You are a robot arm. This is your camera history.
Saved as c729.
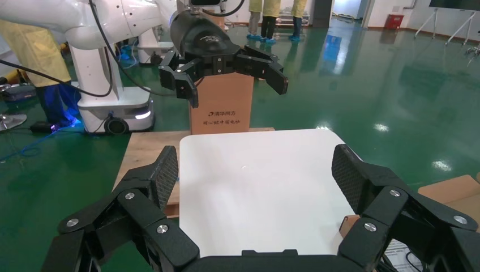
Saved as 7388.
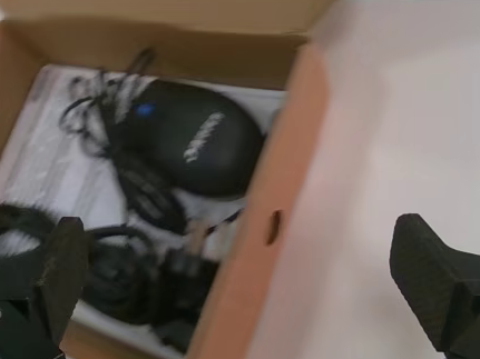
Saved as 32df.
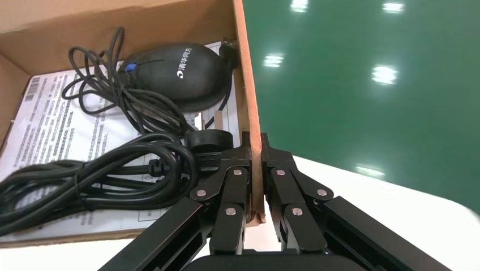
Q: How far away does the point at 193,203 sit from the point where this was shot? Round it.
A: 0.1m.
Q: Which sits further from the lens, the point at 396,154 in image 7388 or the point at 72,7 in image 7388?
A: The point at 72,7 in image 7388.
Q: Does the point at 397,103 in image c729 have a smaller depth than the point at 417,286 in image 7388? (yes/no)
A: No.
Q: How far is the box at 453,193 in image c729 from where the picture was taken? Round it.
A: 0.6m.
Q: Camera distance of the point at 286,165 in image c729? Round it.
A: 0.8m.
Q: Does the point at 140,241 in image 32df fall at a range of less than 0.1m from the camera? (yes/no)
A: Yes.
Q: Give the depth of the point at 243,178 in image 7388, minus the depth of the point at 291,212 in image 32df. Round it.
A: 0.2m.
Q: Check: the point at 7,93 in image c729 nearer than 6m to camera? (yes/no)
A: Yes.
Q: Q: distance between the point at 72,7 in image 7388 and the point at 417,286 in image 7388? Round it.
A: 0.3m.
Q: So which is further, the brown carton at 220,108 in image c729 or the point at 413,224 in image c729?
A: The brown carton at 220,108 in image c729.
